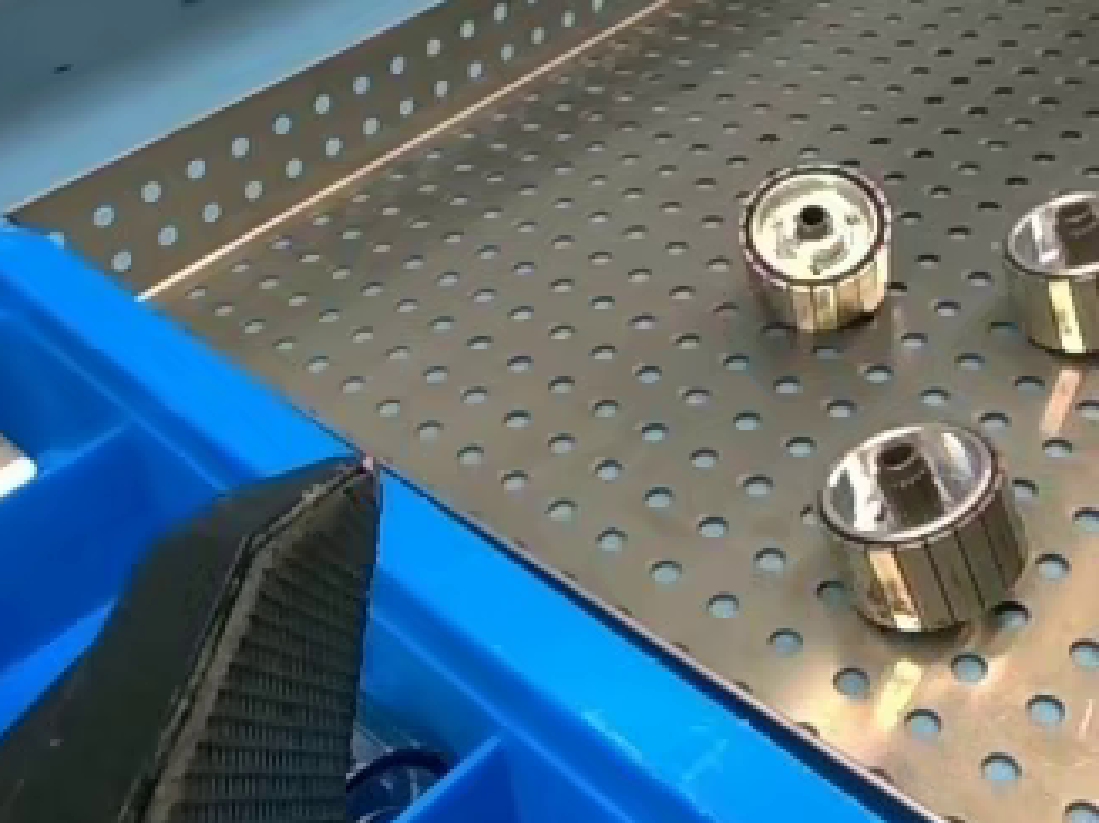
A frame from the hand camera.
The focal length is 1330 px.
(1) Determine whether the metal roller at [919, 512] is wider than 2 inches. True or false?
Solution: false
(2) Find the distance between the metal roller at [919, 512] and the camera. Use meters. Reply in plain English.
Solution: From the lens, the metal roller at [919, 512] is about 0.266 meters away.
